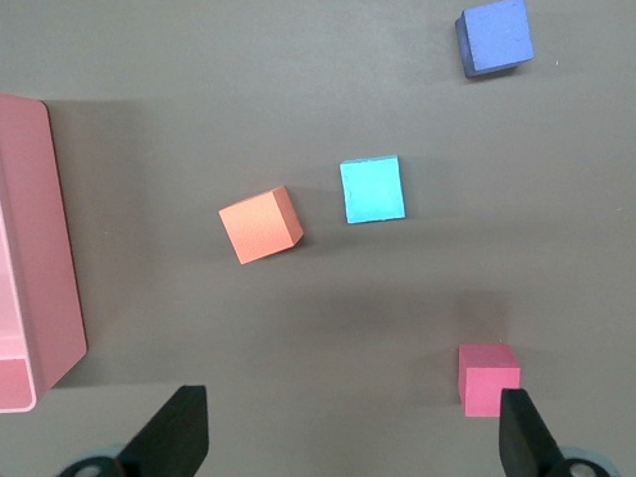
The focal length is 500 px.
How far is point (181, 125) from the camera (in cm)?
54.6
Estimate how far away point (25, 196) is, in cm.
49.1
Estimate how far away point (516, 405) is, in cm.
13.5
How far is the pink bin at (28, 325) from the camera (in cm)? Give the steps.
True span ≈ 31.5 cm
Opposite edges: (29, 100), (29, 409)
Span in pixels = 409 - 100 = 309 px
Distance from the camera = focal length * true span / span in pixels = 500 * 31.5 / 309 = 51.0 cm
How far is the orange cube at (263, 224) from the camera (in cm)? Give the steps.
True span ≈ 7.5 cm
Opposite edges: (229, 237), (295, 213)
Span in pixels = sqrt((295 - 229)^2 + (237 - 213)^2) = 70 px
Distance from the camera = focal length * true span / span in pixels = 500 * 7.5 / 70 = 53.6 cm
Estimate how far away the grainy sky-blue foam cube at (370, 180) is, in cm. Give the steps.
True span ≈ 6.0 cm
Opposite edges: (368, 159), (376, 219)
Span in pixels = sqrt((376 - 368)^2 + (219 - 159)^2) = 61 px
Distance from the camera = focal length * true span / span in pixels = 500 * 6.0 / 61 = 49.2 cm
